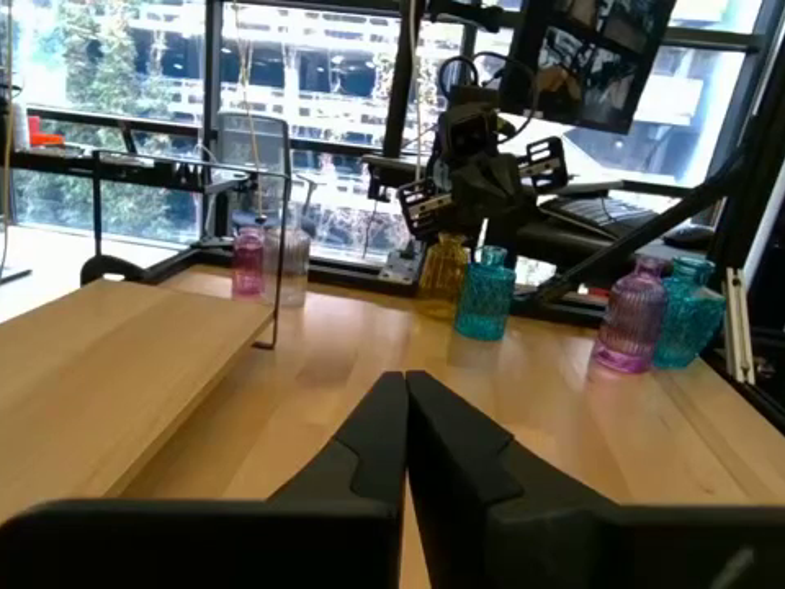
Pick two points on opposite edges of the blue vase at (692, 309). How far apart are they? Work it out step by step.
Actual size ≈ 12.9 cm
Edge pixels: (685, 367), (699, 258)
Size in pixels = sqrt((699 - 685)^2 + (367 - 258)^2) = 110 px
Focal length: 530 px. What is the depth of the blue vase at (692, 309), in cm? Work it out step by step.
Distance = focal length * actual size / size in pixels = 530 * 12.9 / 110 = 62.2 cm
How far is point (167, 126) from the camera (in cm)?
312.7
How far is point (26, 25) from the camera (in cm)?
295.0
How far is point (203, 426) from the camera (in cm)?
41.1
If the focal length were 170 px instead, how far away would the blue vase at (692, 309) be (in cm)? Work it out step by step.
Distance = focal length * actual size / size in pixels = 170 * 12.9 / 110 = 19.9 cm
